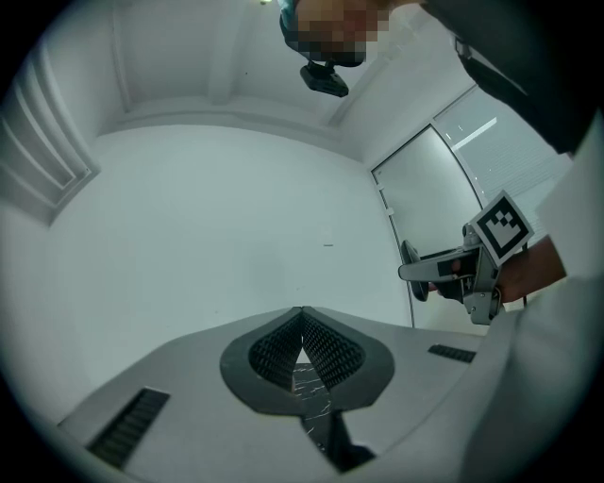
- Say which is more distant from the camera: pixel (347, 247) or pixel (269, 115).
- Pixel (269, 115), it's more distant.
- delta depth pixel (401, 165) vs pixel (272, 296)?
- Pixel (401, 165) is farther by 0.515 m.
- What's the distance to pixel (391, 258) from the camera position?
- 1.301 m.
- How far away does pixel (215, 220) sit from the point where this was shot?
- The camera is 0.745 m from pixel (215, 220).
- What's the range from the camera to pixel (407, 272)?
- Close to 0.179 m.
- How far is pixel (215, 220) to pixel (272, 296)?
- It comes to 0.552 m.
